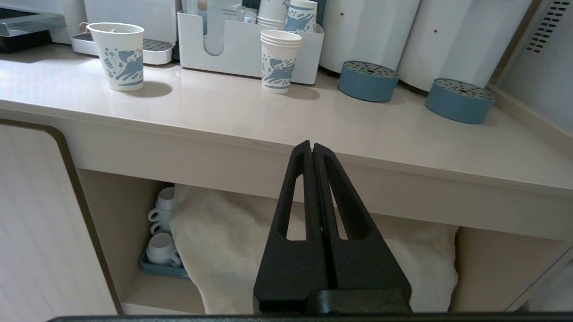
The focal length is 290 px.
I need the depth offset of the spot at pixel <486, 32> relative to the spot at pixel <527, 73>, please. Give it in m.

-0.123 m, approximately.

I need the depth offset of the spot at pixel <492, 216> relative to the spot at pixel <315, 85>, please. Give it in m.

-0.174 m, approximately.

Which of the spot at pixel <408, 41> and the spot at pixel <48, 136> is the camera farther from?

The spot at pixel <408, 41> is deeper.

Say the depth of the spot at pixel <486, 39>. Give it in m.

Depth: 0.580 m.

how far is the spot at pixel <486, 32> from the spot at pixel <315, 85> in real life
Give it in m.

Somewhere around 0.350 m.

